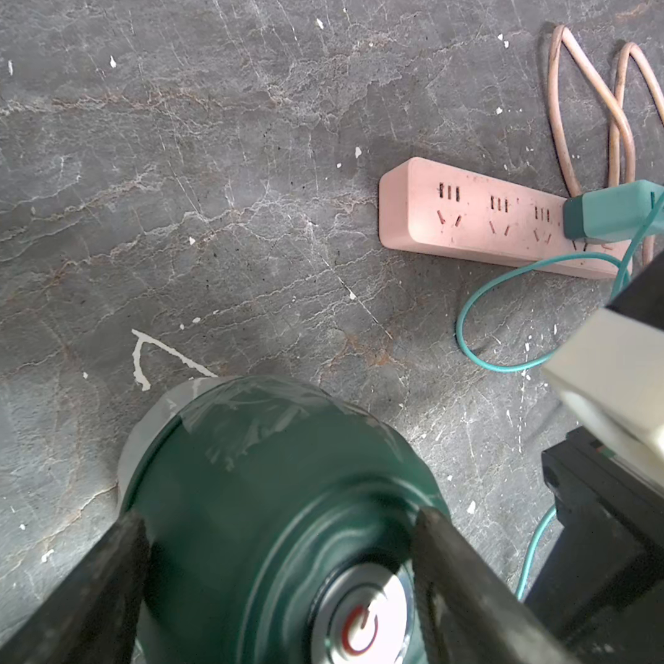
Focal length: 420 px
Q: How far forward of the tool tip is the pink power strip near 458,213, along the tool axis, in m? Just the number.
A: 0.168
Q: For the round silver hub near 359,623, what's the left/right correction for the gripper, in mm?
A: right 17
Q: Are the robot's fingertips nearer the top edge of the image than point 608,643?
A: yes
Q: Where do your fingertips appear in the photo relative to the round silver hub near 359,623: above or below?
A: above
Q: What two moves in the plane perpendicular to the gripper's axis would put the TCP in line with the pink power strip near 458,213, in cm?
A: right 10.2, then up 2.5
